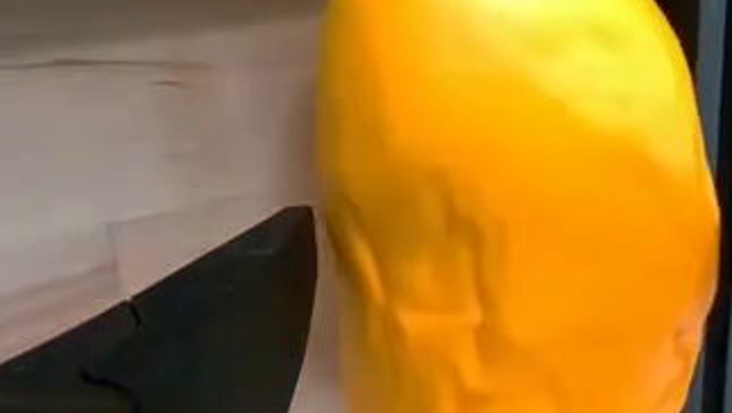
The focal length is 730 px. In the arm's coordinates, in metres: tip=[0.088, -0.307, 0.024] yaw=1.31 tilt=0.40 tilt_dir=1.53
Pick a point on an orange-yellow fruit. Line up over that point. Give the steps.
Orange-yellow fruit: at (508, 198)
Spot straight below the gripper: (538, 229)
Offset right in the image ≈ -0.010 m
Offset up in the image ≈ 0.010 m
Image right, in the arm's axes = (cos(yaw), sin(yaw)) = (cos(1.31), sin(1.31)) = (0.258, 0.966)
Image up, in the arm's axes = (-sin(yaw), cos(yaw)) = (-0.966, 0.258)
Move = offset right × image right + offset up × image up = -0.010 × (0.258, 0.966) + 0.010 × (-0.966, 0.258) = (-0.012, -0.007) m
Target = tip + move = (0.088, -0.307) + (-0.012, -0.007) = (0.076, -0.314) m
Length of the move = √((-0.012)² + (-0.007)²) = 0.014 m
Lined up already (within 0.02 m)? 0.014 < 0.02, so yes
